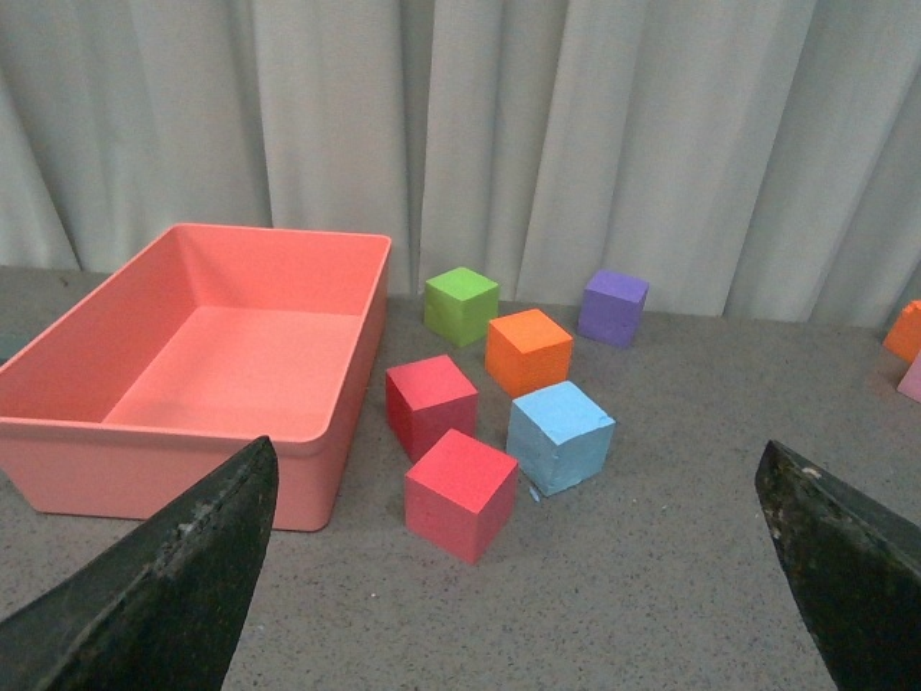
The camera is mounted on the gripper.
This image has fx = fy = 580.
1. Is the orange cube seen at (528, 349) leftward or rightward of the gripper?
Right
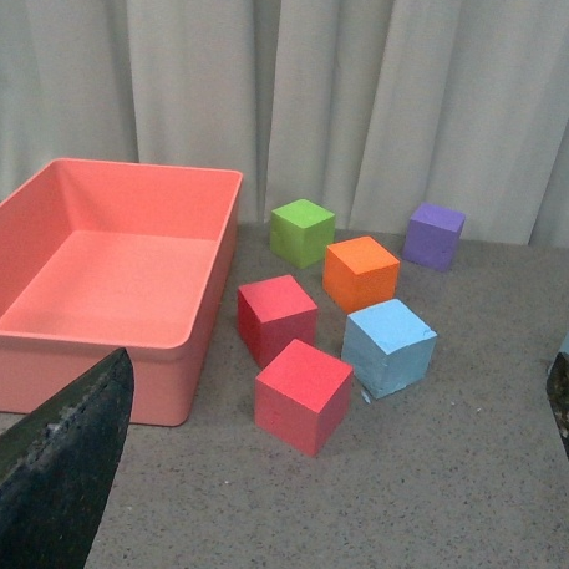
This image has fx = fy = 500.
2. Is the orange cube seen at (361, 270) leftward or rightward of the gripper?
Right
